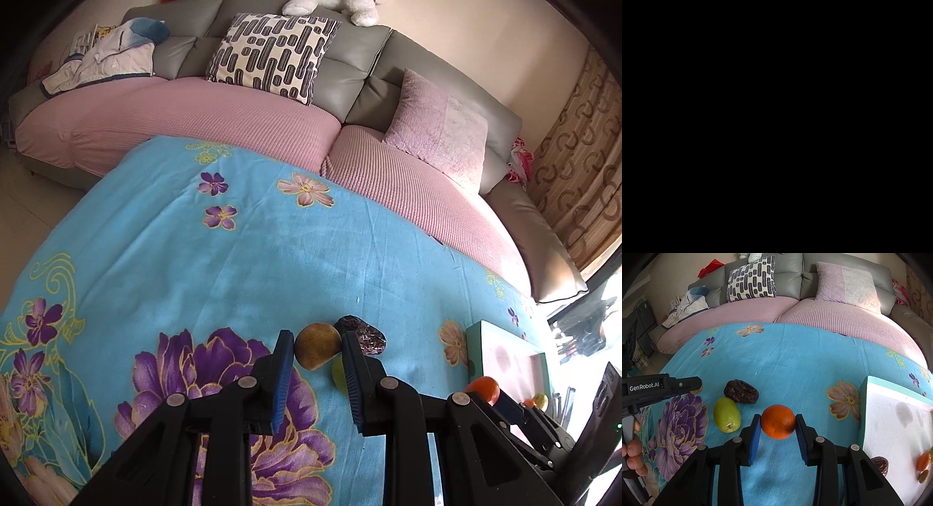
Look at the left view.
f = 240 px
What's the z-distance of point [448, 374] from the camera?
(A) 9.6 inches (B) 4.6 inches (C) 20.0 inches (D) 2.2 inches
(A)
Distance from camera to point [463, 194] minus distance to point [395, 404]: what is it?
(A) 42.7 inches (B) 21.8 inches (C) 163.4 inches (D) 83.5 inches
(B)
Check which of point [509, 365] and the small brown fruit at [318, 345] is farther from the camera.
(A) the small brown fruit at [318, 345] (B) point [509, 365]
(B)
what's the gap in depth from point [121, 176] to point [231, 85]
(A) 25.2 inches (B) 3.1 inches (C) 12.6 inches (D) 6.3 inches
(C)
